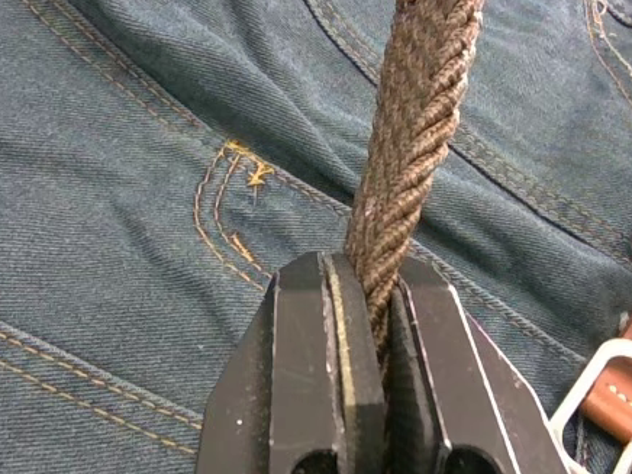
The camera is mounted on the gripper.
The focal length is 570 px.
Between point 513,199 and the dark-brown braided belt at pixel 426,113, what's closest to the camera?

The dark-brown braided belt at pixel 426,113

